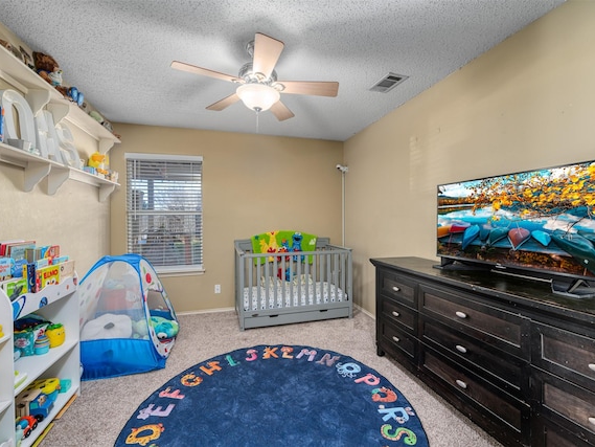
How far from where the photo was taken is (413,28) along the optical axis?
1.68 meters

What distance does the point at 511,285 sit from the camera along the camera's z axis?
1.52m

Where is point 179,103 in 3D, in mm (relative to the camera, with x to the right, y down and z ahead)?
(-1190, -1207, 2672)

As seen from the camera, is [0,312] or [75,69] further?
[75,69]

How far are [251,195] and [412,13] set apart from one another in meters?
2.65

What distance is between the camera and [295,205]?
3.93 metres

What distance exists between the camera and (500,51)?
1874 mm

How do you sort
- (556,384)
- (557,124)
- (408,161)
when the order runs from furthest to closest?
1. (408,161)
2. (557,124)
3. (556,384)

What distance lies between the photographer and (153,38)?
1716 mm

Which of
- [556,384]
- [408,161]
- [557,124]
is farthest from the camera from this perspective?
[408,161]

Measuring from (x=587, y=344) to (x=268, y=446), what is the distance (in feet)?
5.02

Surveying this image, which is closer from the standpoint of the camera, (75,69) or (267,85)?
(267,85)

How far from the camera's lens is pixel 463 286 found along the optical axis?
1.59m

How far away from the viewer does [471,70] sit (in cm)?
208

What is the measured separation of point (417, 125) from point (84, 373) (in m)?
3.55

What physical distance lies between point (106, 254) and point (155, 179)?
1065mm

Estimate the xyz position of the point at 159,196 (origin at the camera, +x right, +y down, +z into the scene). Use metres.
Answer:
(-1.76, -0.35, 3.39)

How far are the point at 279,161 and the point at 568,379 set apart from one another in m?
3.38

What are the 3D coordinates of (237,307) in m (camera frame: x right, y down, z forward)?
(-0.73, 1.02, 3.28)

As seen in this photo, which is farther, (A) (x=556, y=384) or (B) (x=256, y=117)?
(B) (x=256, y=117)

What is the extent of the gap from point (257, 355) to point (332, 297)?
46.0 inches

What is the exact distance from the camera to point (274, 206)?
3.83 meters

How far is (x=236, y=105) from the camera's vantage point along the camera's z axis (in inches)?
109
